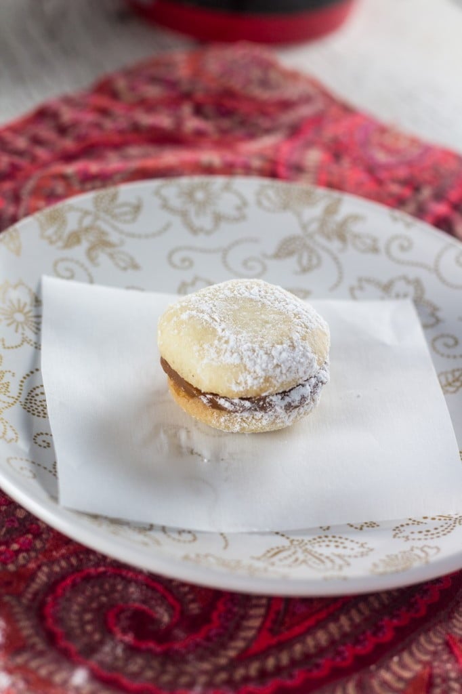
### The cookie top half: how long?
~2.0 inches

